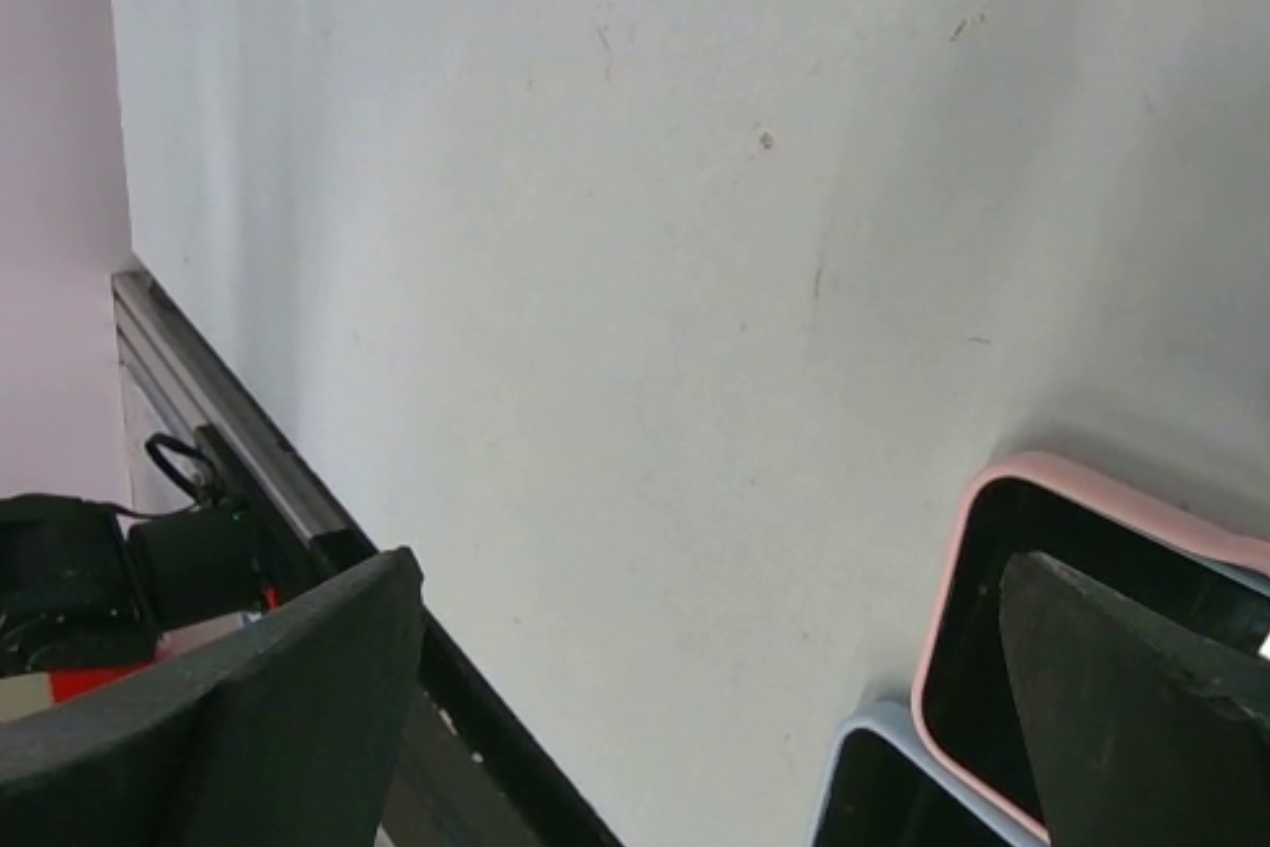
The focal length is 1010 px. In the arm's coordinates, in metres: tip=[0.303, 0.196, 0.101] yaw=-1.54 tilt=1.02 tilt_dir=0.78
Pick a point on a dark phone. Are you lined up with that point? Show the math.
Dark phone: at (1015, 517)
Where the gripper would land if it went straight down: (995, 484)
Error right in the picture ~ 0.005 m
Error up in the picture ~ -0.006 m
Picture right, in the arm's axes = (cos(yaw), sin(yaw)) = (cos(-1.54), sin(-1.54)) = (0.031, -1.000)
Picture up, in the arm's axes = (-sin(yaw), cos(yaw)) = (1.000, 0.031)
Move = error right * picture right + error up * picture up = 0.005 * (0.031, -1.000) + (-0.006) * (1.000, 0.031) = (-0.006, -0.005) m
New position = tip + move = (0.303, 0.196) + (-0.006, -0.005) = (0.297, 0.191) m
Length of the move = sqrt((-0.006)**2 + (-0.005)**2) = 0.008 m
Lined up (within 0.02 m)? 0.008 < 0.02, so yes
